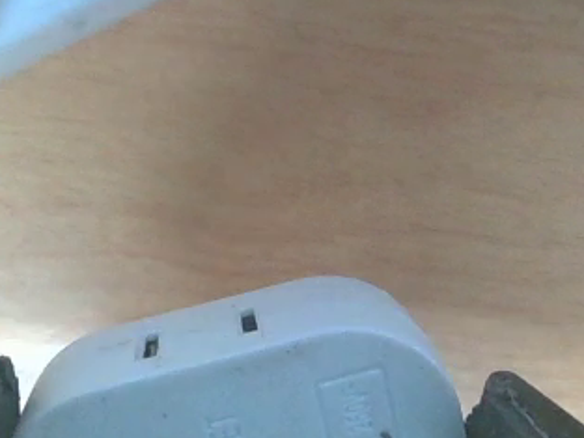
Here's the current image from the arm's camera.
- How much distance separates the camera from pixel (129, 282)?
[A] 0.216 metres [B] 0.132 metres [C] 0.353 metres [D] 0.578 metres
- [B] 0.132 metres
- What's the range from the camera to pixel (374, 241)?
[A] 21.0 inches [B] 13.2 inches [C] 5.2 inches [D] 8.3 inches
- [C] 5.2 inches
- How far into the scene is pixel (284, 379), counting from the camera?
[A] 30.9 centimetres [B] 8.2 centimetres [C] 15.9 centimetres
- [B] 8.2 centimetres
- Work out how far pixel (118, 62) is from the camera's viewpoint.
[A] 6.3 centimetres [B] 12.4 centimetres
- [B] 12.4 centimetres
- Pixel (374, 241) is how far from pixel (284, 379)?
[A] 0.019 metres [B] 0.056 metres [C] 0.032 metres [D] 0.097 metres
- [B] 0.056 metres
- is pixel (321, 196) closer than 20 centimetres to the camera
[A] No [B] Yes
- [B] Yes
